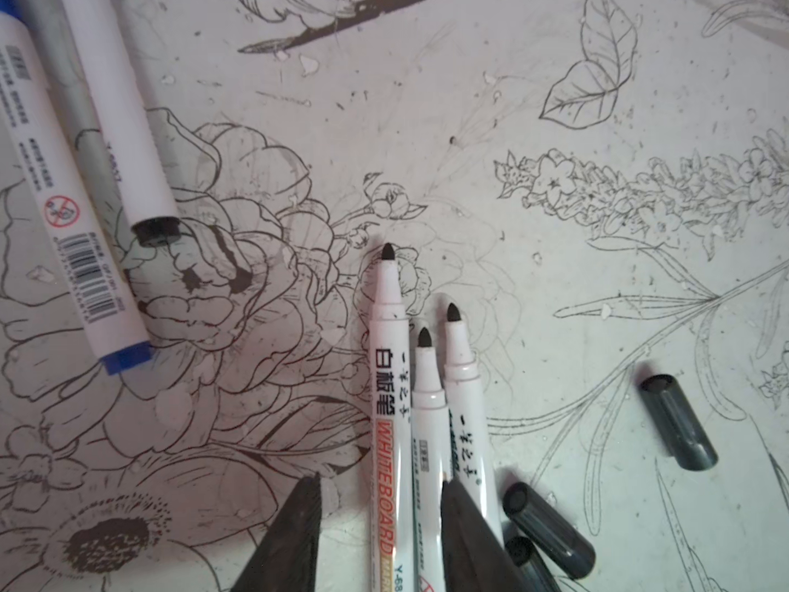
### If the camera panned right, would the black pen cap @ (526, 506)'s distance from the centre of the view grow?
no

### If the arm jogs its gripper a bit to the left in the camera image, does that move it toward or away from the black pen cap @ (526, 506)?
away from

